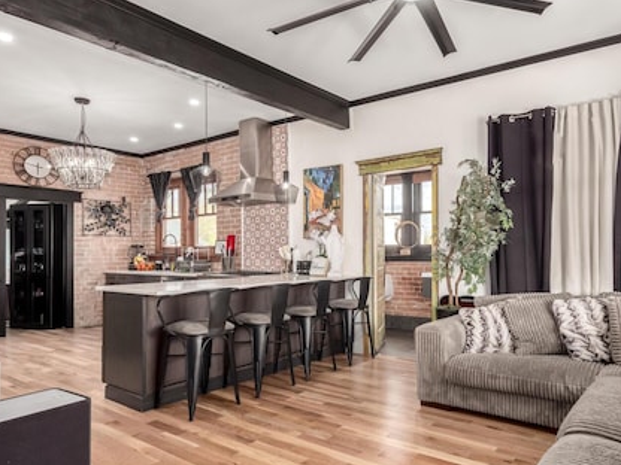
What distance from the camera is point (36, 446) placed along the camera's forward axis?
40.3 inches

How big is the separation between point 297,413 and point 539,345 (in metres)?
1.84

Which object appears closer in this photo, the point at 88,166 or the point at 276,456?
the point at 276,456

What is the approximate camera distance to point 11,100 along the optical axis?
5.81 meters

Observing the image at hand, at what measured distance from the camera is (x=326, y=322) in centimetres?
499

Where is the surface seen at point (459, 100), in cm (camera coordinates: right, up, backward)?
(152, 135, -466)

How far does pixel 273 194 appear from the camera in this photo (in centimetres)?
567

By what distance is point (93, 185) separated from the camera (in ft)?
19.7

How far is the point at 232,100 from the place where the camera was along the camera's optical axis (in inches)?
223

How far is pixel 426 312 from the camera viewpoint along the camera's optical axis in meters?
6.54

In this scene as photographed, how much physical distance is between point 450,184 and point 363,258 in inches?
54.8

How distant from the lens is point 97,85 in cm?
524

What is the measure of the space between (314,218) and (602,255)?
3.31 m

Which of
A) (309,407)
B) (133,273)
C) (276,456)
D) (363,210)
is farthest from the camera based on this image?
(133,273)

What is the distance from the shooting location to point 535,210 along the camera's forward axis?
4.03 meters

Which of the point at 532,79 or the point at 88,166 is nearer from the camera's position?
the point at 532,79

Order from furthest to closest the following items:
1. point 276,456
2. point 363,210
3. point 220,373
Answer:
point 363,210
point 220,373
point 276,456

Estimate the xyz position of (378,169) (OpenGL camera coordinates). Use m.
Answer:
(0.79, 0.72, -5.30)

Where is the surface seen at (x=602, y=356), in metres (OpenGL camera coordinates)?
(1.96, -0.84, -2.92)

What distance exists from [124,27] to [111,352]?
2.50 metres

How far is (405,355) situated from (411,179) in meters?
2.81

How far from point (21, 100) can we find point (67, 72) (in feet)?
4.31
